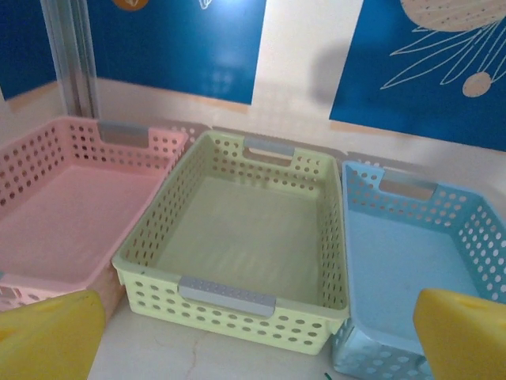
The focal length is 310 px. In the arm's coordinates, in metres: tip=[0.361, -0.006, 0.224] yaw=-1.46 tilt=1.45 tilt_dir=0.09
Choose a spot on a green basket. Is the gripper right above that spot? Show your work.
Green basket: at (234, 252)
Going straight down, the gripper lands: below the image
Offset right in the image ≈ 0.005 m
Offset up in the image ≈ 0.227 m
Image right, in the arm's axes = (cos(yaw), sin(yaw)) = (cos(-1.46), sin(-1.46)) = (0.111, -0.994)
Image up, in the arm's axes = (-sin(yaw), cos(yaw)) = (0.994, 0.111)
Move = offset right · image right + offset up · image up = 0.005 · (0.111, -0.994) + 0.227 · (0.994, 0.111) = (0.226, 0.020) m
New position = tip + move = (0.361, -0.006) + (0.226, 0.020) = (0.587, 0.014) m
Length of the move = √(0.226² + 0.020²) = 0.227 m
Lined up (within 0.02 m)? 0.227 ≥ 0.02, so no
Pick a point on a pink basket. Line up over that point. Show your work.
Pink basket: at (76, 190)
Going straight down, the gripper lands: below the image
Offset right in the image ≈ -0.233 m
Offset up in the image ≈ 0.317 m
Image right, in the arm's axes = (cos(yaw), sin(yaw)) = (cos(-1.46), sin(-1.46)) = (0.111, -0.994)
Image up, in the arm's axes = (-sin(yaw), cos(yaw)) = (0.994, 0.111)
Move = offset right · image right + offset up · image up = -0.233 · (0.111, -0.994) + 0.317 · (0.994, 0.111) = (0.289, 0.267) m
New position = tip + move = (0.361, -0.006) + (0.289, 0.267) = (0.650, 0.261) m
Length of the move = √(0.289² + 0.267²) = 0.393 m
Lined up before moving (within 0.02 m)? 0.393 ≥ 0.02, so no
